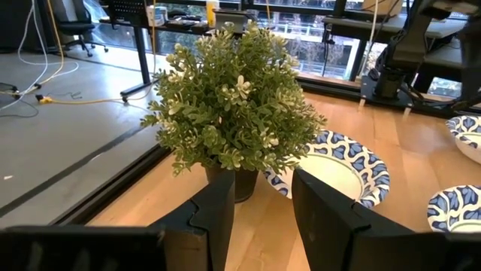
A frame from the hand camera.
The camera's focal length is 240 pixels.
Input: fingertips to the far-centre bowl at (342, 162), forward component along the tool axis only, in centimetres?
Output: Approximately 28.8 centimetres.
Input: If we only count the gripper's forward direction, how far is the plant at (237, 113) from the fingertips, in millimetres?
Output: Approximately 128 millimetres.
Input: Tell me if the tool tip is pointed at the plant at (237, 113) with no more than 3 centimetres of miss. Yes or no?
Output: Yes.
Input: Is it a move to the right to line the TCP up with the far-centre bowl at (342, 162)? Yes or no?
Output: Yes.
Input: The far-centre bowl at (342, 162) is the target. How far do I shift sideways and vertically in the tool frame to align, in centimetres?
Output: Right: 16.3 centimetres / down: 13.1 centimetres.
